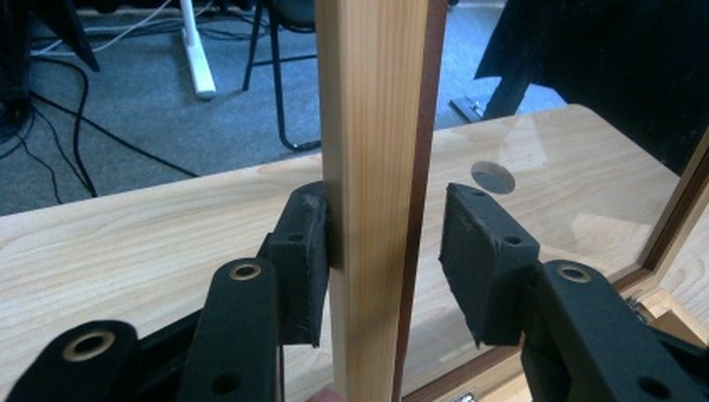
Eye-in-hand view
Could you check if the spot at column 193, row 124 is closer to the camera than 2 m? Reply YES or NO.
YES.
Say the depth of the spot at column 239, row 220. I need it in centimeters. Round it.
About 31 cm.
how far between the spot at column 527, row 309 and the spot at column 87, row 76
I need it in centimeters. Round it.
About 166 cm.
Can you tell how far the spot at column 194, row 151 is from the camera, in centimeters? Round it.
About 115 cm.
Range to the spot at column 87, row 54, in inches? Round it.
About 44 in.
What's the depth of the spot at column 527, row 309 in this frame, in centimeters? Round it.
About 7 cm.
